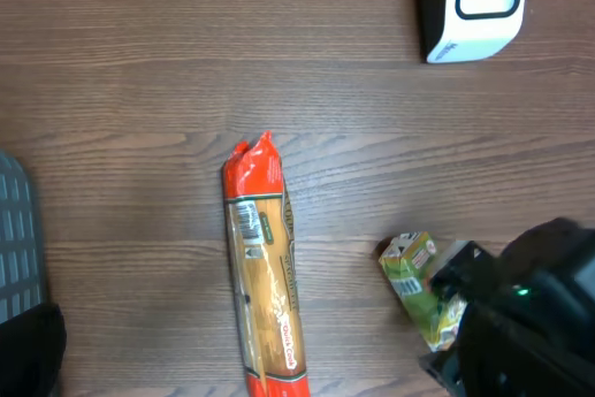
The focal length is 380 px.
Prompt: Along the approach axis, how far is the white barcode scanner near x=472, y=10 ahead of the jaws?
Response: 14.6 in forward.

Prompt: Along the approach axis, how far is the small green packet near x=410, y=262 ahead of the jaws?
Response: 8.9 in forward.

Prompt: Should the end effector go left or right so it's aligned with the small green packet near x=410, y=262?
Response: Going by the photo, right.

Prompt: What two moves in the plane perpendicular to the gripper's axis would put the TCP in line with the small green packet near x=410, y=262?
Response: Shift 5.9 in right and 5.9 in down.

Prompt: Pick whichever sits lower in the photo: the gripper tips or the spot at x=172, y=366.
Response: The spot at x=172, y=366 is lower in the photo.

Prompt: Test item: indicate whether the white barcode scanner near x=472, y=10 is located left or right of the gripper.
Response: My answer: right.

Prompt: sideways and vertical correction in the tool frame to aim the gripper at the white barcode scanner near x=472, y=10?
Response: Go 9.1 in right and 2.8 in up.

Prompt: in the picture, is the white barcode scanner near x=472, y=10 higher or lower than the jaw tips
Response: The white barcode scanner near x=472, y=10 is higher in the picture.

